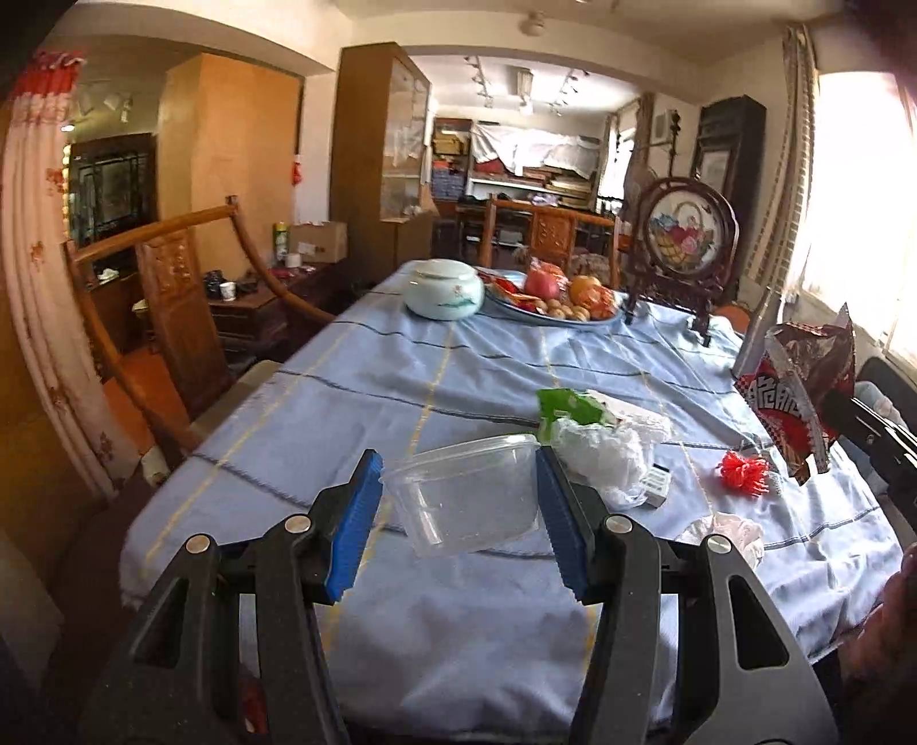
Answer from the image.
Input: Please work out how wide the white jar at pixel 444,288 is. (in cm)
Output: 13.7 cm
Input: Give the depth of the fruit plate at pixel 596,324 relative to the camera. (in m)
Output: 0.611 m
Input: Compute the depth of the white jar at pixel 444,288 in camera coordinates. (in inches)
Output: 22.1 in
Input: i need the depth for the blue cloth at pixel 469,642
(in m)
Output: 0.162 m
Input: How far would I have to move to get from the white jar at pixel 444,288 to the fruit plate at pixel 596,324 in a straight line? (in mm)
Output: 287 mm
